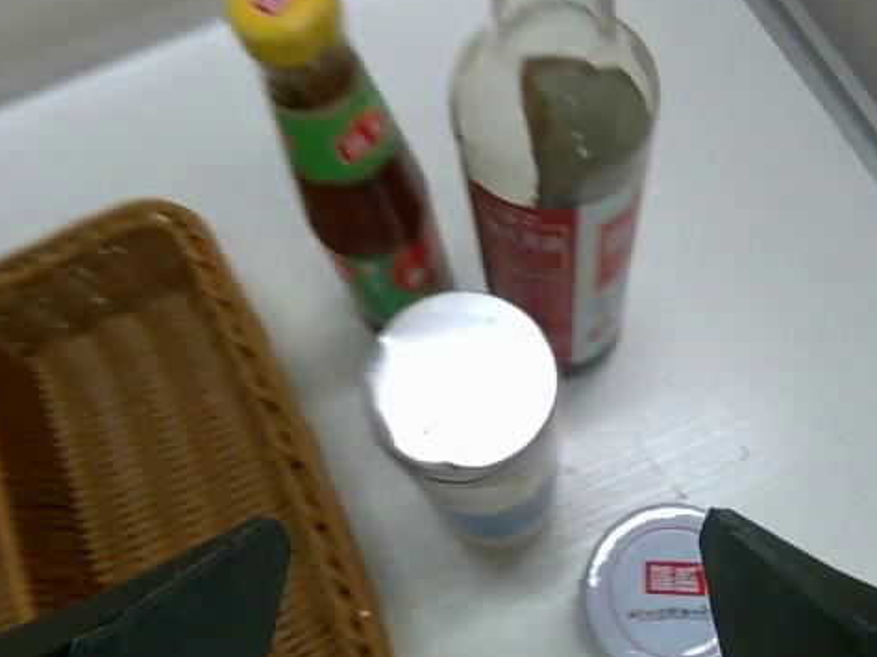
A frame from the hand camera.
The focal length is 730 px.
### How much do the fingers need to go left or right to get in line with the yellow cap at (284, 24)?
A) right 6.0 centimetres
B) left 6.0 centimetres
B

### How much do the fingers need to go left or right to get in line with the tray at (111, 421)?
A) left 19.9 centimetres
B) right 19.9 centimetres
A

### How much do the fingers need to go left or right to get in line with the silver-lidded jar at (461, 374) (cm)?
Left 1.0 centimetres.

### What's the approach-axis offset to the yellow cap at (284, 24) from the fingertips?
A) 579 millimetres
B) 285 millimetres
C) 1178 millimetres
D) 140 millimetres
D

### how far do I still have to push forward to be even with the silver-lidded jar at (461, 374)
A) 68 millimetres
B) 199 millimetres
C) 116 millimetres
A

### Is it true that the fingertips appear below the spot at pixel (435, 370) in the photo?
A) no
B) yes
B

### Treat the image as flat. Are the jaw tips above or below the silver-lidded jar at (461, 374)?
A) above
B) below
B

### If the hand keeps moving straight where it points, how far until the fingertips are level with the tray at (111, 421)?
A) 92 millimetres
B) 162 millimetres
B

